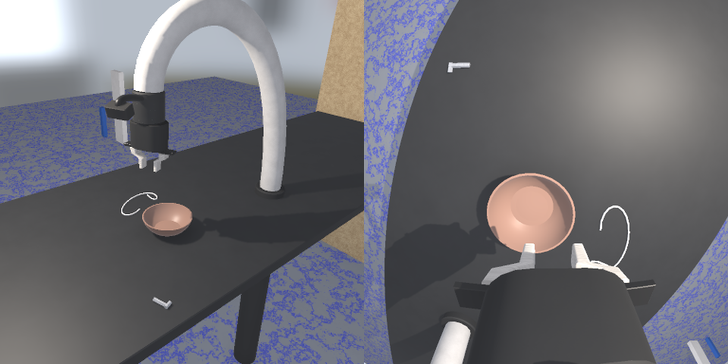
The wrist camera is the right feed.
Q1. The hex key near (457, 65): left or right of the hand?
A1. left

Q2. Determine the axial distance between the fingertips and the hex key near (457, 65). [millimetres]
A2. about 178 millimetres

